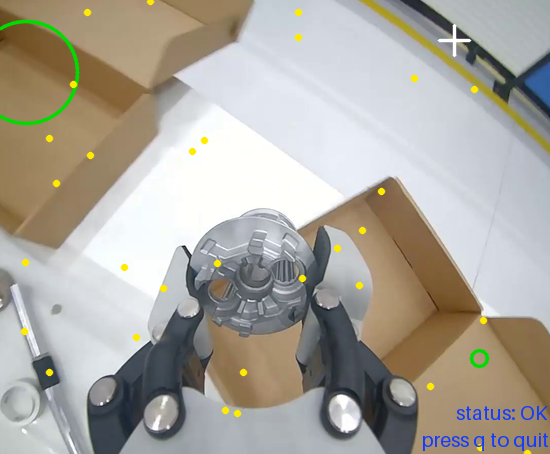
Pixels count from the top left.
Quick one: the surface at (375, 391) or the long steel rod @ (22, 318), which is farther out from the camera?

the long steel rod @ (22, 318)

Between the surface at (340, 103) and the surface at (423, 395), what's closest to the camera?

the surface at (423, 395)

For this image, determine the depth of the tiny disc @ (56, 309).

approx. 25.8 cm

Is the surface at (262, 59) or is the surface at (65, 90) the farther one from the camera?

the surface at (262, 59)

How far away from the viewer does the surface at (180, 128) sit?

approx. 34.1 cm

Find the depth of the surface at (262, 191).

approx. 34.2 cm

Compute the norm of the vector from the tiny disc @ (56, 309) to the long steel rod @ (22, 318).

approx. 3.4 cm

